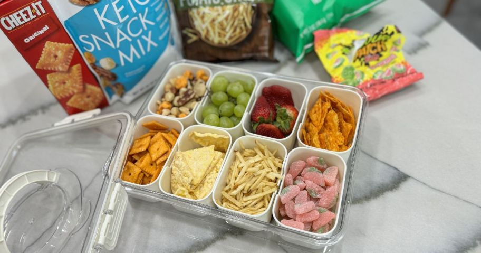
Of the lid latch located at (112, 218) and the strawberry located at (262, 112), which has the smaller depth? -> The lid latch.
Am I right that the snack container located at (330, 162) is closer to the camera than the colorful candy bag located at (366, 59), or not? Yes or no? -> Yes.
Distance, the potato stick located at (260, 194) to the strawberry located at (262, 112)? -> 4.2 inches.
For this image, determine the depth of the potato stick located at (260, 194). -> 19.0 inches.
Depth-wise, how much farther is point (377, 12) than point (280, 131)? -> 7.0 inches.
Along the viewing direction, how far away is point (249, 164)? -> 19.8 inches.
